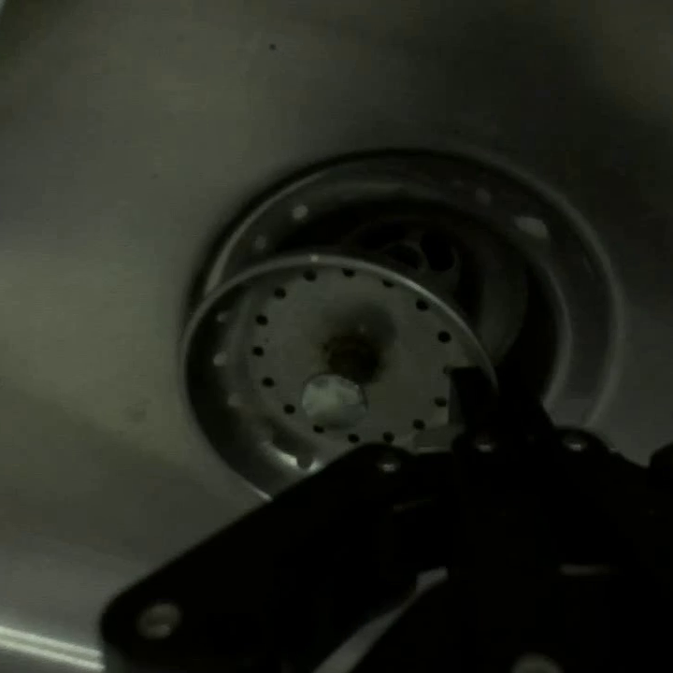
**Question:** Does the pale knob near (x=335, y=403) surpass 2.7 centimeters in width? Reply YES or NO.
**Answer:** NO

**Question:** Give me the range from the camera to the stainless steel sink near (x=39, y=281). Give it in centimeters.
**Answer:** 18.5 centimeters

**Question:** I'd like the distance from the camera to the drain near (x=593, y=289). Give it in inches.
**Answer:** 7.1 inches

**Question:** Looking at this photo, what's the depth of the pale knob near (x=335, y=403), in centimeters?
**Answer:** 17.6 centimeters

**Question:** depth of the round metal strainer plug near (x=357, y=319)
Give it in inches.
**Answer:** 6.6 inches

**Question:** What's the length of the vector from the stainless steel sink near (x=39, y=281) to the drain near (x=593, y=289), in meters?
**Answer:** 0.148 meters

